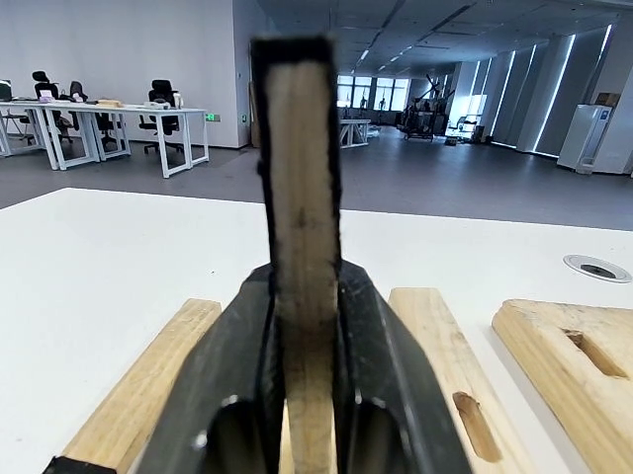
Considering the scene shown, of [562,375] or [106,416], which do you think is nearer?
[106,416]

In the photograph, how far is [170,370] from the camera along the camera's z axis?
125mm

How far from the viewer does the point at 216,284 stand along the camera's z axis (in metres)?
0.206

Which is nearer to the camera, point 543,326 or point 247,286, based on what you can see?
point 247,286

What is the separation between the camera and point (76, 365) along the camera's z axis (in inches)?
5.56

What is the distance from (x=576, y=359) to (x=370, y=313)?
0.455 ft

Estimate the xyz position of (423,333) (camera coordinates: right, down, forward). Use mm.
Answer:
(51, 38, 142)

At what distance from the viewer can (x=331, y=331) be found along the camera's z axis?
0.212 feet

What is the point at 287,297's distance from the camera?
61 mm

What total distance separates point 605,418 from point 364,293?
0.128 metres

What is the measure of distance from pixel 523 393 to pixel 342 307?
0.430ft

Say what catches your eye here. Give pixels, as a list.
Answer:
- thin crossbar [300, 197]

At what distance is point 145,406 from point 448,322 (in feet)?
0.439

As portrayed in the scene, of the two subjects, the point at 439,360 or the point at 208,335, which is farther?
the point at 439,360

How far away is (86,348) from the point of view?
0.151m

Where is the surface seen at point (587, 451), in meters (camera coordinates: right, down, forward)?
(0.106, 0.078, 0.115)

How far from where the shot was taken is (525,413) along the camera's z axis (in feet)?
0.432

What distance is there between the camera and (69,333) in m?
0.160
